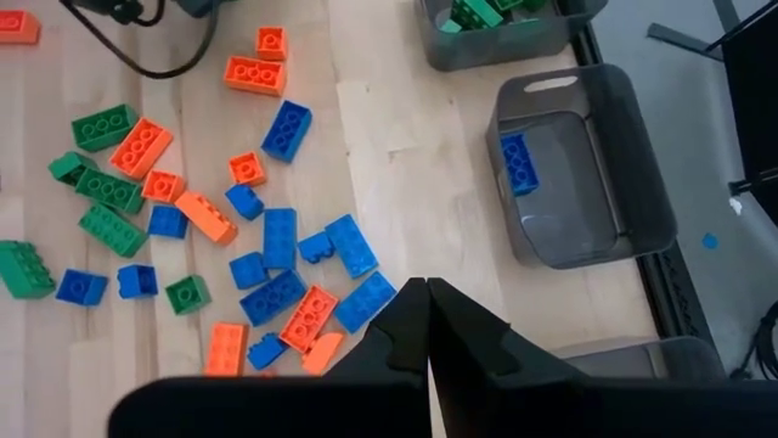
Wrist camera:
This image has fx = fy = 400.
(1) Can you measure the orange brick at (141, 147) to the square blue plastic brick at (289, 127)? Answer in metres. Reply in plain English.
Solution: A string stretched from the orange brick at (141, 147) to the square blue plastic brick at (289, 127) would measure 0.166 m.
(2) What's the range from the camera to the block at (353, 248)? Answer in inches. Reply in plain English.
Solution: The distance from the camera to the block at (353, 248) is 16.6 in.
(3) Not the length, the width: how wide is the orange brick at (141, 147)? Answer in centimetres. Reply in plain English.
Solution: Width-wise, the orange brick at (141, 147) comes in at 4.0 cm.
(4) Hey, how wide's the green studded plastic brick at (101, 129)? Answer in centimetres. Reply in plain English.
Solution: The green studded plastic brick at (101, 129) is approximately 4.0 cm in width.
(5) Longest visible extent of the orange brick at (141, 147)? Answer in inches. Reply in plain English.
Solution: The actual length of the orange brick at (141, 147) is close to 2.5 in.
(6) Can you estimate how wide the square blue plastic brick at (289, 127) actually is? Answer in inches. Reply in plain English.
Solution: The square blue plastic brick at (289, 127) measures 1.5 in across.
